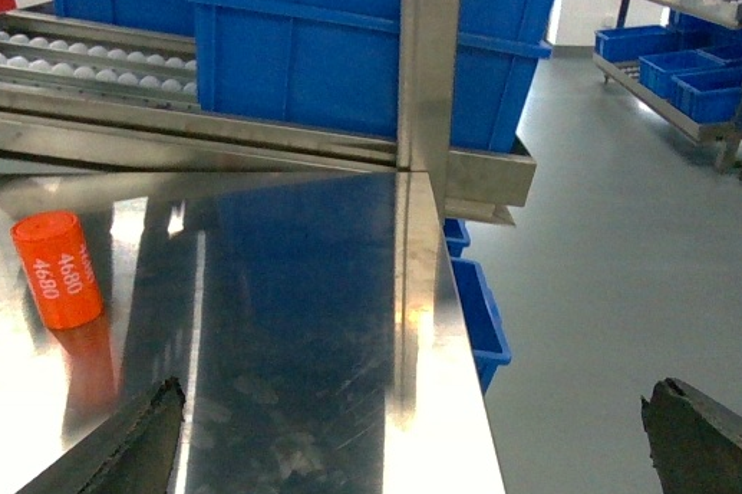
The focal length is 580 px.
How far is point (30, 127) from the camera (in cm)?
73.3
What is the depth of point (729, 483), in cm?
7.7
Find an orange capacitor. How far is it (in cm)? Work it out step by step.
Position in the image: (50, 244)
Edges: (40, 214), (80, 325)
Span in the image = sqrt((80 - 40)^2 + (325 - 214)^2) = 118 px
Physical span ≈ 9.2 cm
Depth = focal length * physical span / span in the image = 580 * 9.2 / 118 = 45.2 cm
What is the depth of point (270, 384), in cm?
40.4
